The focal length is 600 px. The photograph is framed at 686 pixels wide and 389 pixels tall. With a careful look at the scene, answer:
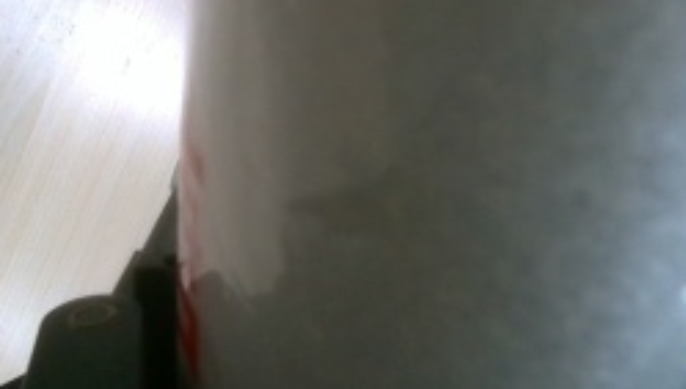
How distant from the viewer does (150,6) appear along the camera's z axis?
1.119 feet

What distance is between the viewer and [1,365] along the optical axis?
0.355m

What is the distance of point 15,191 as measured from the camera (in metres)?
0.282

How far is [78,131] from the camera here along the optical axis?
321 millimetres

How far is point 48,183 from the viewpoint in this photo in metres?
0.312

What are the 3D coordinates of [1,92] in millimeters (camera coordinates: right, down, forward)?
(-144, -43, 239)

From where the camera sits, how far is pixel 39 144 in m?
0.287

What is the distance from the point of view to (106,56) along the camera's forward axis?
315 mm

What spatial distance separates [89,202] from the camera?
0.378 meters

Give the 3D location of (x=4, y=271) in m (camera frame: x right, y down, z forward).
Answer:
(-0.182, 0.042, 0.308)

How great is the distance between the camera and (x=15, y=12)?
22.4 centimetres

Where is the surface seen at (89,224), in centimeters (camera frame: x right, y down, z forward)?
(-17.2, 2.1, 39.5)
